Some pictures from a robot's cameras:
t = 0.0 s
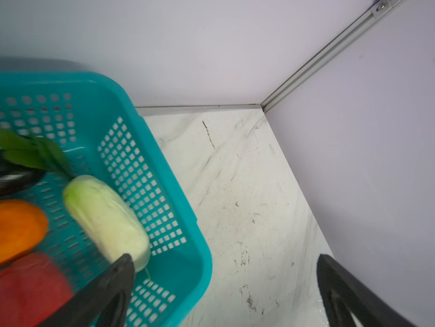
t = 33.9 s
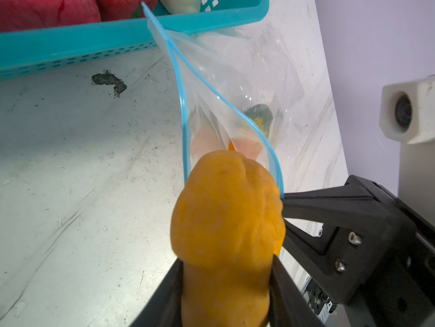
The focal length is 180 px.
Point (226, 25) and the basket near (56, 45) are 5.2 in apart.
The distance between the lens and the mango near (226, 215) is 2.8 in.
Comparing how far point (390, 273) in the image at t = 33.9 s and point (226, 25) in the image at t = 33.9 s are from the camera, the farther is point (226, 25) in the image at t = 33.9 s.
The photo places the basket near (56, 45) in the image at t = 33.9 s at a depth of 3.9 in.
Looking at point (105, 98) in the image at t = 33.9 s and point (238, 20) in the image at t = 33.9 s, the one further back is point (105, 98) in the image at t = 33.9 s.
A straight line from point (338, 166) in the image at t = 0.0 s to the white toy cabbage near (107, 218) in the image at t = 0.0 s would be 23.7 in long.
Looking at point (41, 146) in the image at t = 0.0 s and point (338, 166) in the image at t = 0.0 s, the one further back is point (338, 166) in the image at t = 0.0 s.
